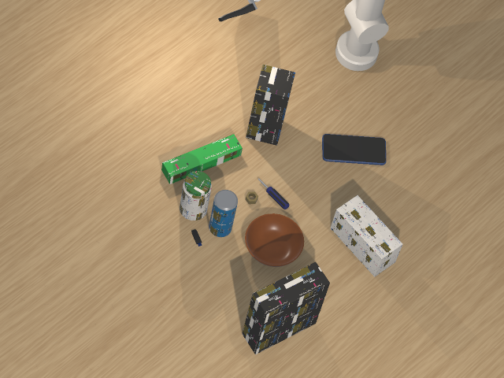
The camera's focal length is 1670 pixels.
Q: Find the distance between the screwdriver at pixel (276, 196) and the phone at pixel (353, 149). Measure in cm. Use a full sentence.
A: The phone at pixel (353, 149) lies at a distance from the screwdriver at pixel (276, 196) of about 24cm.
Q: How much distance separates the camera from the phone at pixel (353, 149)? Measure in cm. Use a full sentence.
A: The estimated depth of the phone at pixel (353, 149) from the camera is 394cm.
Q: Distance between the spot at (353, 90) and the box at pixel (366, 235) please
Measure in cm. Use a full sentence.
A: The straight-line distance between the spot at (353, 90) and the box at pixel (366, 235) is 46cm.
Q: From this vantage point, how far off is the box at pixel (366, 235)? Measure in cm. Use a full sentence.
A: In this image, the depth of the box at pixel (366, 235) is roughly 373cm.
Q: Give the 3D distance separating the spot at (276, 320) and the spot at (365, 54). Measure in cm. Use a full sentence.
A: The straight-line distance between the spot at (276, 320) and the spot at (365, 54) is 82cm.
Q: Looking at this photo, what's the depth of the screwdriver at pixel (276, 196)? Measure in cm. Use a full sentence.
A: In this image, the depth of the screwdriver at pixel (276, 196) is roughly 384cm.
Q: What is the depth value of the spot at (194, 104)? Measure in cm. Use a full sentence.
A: Along the camera's viewing axis, the spot at (194, 104) is 396cm out.
